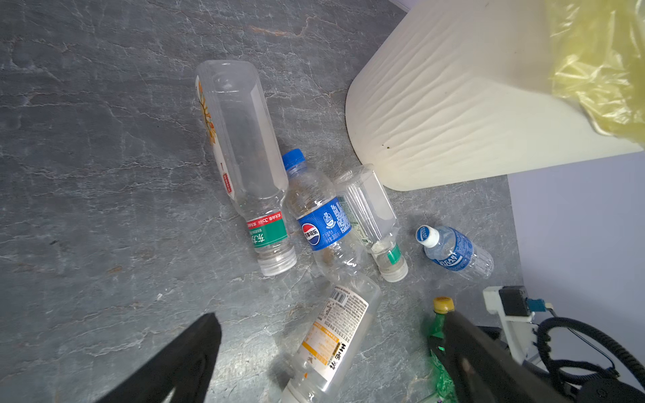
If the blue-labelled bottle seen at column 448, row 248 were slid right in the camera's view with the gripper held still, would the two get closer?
no
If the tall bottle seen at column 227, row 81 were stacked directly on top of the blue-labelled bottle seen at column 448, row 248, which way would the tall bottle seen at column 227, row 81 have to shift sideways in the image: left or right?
right
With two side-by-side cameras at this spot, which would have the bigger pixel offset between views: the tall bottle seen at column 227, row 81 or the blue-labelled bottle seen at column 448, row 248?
the tall bottle
